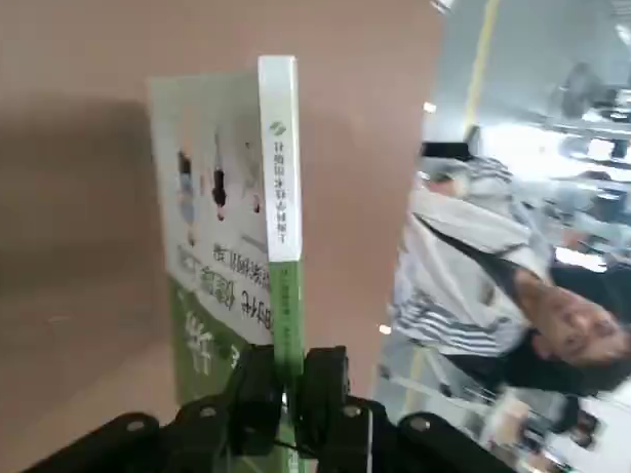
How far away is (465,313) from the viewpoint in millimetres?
1019

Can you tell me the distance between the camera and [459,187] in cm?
112.5

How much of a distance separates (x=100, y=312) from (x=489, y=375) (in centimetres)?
104.9

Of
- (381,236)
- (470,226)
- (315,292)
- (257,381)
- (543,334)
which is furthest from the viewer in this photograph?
(470,226)

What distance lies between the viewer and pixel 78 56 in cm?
31.9

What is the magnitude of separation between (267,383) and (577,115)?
4867mm

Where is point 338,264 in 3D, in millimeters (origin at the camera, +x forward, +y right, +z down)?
(665, 38, 46)

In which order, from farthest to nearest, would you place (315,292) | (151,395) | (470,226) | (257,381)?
(470,226), (315,292), (151,395), (257,381)

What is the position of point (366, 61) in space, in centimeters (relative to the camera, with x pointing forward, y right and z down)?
(57.5, 7.4, -25.5)

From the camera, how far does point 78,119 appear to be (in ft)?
1.086

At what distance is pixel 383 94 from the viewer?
0.626m

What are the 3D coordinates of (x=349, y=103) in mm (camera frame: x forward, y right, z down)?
(575, 49, -193)

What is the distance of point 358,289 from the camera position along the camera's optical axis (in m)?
0.734

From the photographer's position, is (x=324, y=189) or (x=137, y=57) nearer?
(x=137, y=57)

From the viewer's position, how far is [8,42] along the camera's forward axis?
0.286 meters

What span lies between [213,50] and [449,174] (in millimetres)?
868

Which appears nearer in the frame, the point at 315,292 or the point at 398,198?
the point at 315,292

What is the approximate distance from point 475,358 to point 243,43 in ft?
3.362

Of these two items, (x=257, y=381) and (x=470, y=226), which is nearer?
(x=257, y=381)

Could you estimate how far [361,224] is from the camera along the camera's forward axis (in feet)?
2.243

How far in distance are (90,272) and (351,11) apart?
449 millimetres

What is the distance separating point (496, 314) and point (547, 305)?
0.121 meters

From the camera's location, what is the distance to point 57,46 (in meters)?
0.307
